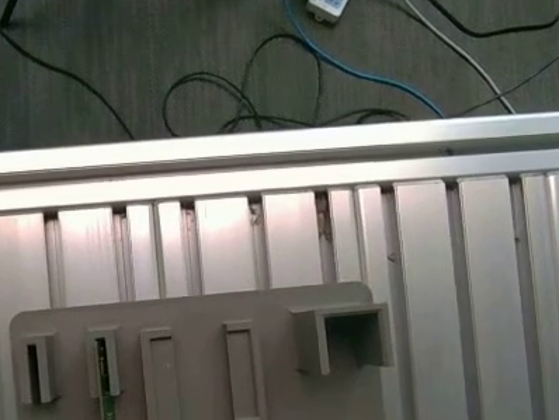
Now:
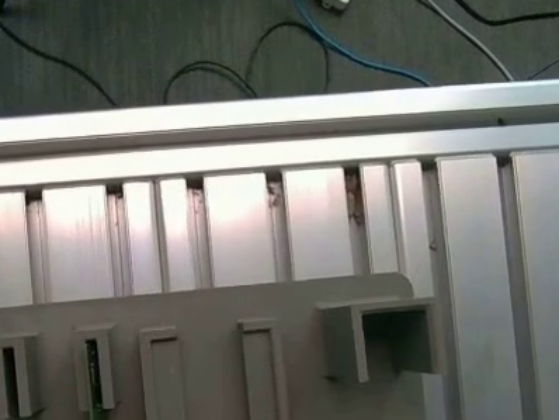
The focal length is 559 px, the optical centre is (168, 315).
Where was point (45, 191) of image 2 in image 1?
[60, 212]
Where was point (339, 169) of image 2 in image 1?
[310, 193]
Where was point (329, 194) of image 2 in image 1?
[302, 214]
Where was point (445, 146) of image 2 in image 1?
[401, 173]
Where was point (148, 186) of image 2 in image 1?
[147, 208]
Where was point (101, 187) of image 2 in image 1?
[108, 209]
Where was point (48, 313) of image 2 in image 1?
[63, 316]
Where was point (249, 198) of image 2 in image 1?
[234, 218]
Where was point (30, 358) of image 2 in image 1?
[49, 354]
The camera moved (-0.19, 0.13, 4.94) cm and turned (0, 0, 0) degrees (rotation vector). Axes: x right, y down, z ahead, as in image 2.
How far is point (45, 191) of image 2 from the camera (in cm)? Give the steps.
Match in image 1: (60, 212)
Lens distortion: small
Without the rotation = (60, 212) rotated by (0, 0, 0) degrees = (60, 212)
Parallax in y = 212 - 191 = 21 px
Pixels from centre = 212 - 315 = -103 px
Depth = (focal length * move down - pixels from centre * move ahead) / parallax = (559 * 0.13 - (-103) * 4.94) / 21 = (72.67 - (-508.82)) / 21 = 581.49 / 21 = 27.7 cm
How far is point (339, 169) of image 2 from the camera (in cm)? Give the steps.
Match in image 1: (310, 193)
Lens distortion: small
Without the rotation = (310, 193) rotated by (0, 0, 0) degrees = (310, 193)
Parallax in x = 310 - 339 = -29 px
Pixels from centre = 310 - 168 = 142 px
Depth = (focal length * move right - pixels from centre * move ahead) / parallax = (559 * (-0.19) - 142 * 4.94) / (-29) = (-106.21 - 701.48) / (-29) = -807.69 / (-29) = 27.9 cm
